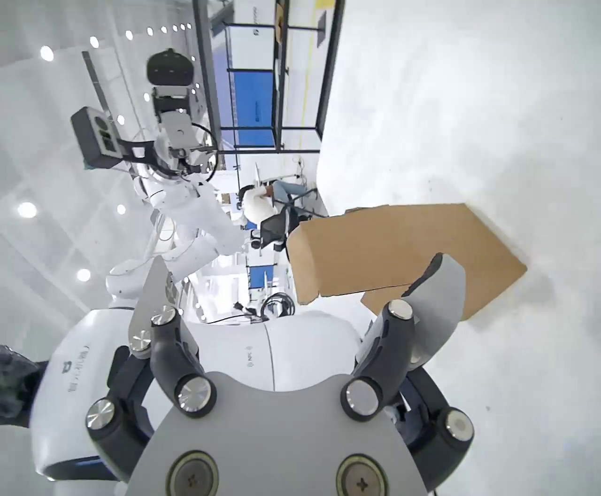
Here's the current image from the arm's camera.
Give me the difference in range between point [416, 75] and point [511, 246], the first being farther. 8 cm.
Given point [320, 22] and point [57, 245], return the one farther from the camera. Point [57, 245].
depth from camera for point [242, 65] 356 cm.
